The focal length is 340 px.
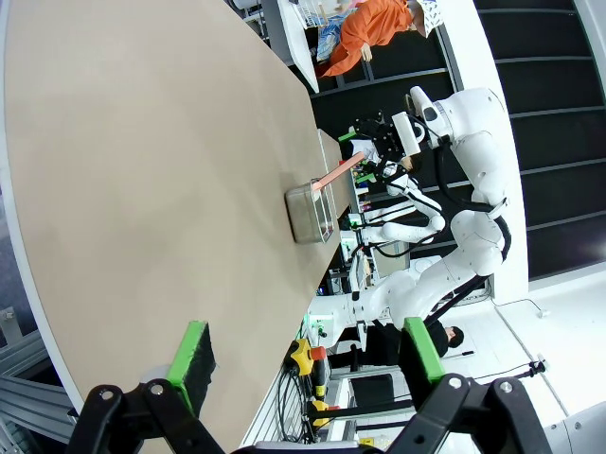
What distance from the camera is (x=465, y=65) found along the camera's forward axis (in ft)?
13.251

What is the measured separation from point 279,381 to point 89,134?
2.506ft

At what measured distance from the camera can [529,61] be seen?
3.621 meters

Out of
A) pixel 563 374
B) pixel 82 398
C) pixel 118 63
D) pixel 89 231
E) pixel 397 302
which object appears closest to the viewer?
pixel 82 398

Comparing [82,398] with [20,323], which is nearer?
[82,398]

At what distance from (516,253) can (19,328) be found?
5.173 metres

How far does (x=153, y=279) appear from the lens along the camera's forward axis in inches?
9.89

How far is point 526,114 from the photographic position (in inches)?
148.79

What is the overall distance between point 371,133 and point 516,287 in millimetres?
4769

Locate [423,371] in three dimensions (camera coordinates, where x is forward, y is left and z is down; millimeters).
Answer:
(118, -46, 53)

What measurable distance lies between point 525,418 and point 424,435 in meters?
0.034

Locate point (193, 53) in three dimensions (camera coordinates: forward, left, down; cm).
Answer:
(37.5, 13.6, -22.4)

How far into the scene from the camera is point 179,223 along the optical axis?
0.994ft

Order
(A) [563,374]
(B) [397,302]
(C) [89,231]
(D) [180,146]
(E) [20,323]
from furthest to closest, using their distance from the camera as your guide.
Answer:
(A) [563,374] → (B) [397,302] → (E) [20,323] → (D) [180,146] → (C) [89,231]

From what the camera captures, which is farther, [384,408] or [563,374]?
[563,374]

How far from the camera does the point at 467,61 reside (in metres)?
4.019

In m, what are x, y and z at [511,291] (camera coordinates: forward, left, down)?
(4.311, -3.036, 0.866)

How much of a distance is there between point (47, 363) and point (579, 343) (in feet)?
14.220

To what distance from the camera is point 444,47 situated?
13.827 feet

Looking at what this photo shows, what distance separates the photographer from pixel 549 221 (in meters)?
3.890

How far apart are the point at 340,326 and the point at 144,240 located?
3.244 feet

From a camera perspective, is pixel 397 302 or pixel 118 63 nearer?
pixel 118 63

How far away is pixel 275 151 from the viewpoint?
0.648 metres
